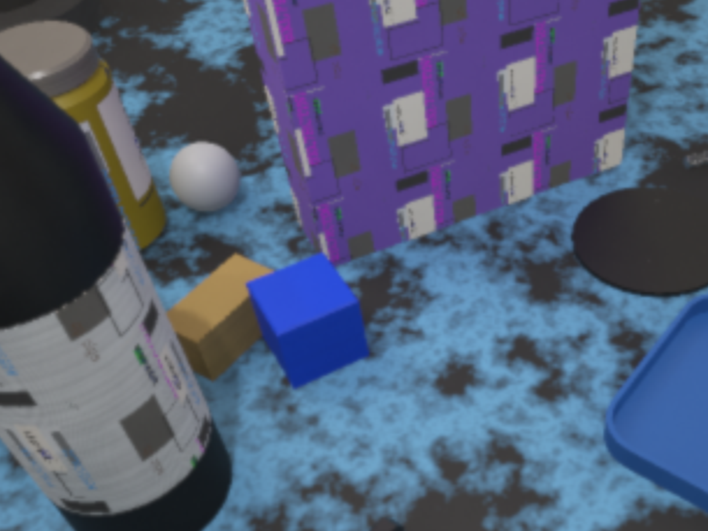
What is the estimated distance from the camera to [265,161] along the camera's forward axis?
23.55 inches

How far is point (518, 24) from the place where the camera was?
0.451 m

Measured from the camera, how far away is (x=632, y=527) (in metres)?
0.351

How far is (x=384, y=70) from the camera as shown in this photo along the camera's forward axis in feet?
1.441

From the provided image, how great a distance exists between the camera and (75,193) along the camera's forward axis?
276 millimetres

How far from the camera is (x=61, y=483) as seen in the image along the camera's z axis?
1.115ft

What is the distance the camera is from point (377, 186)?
18.98 inches

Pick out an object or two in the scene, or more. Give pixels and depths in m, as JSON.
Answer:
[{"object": "ball", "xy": [205, 177], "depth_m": 0.534}]
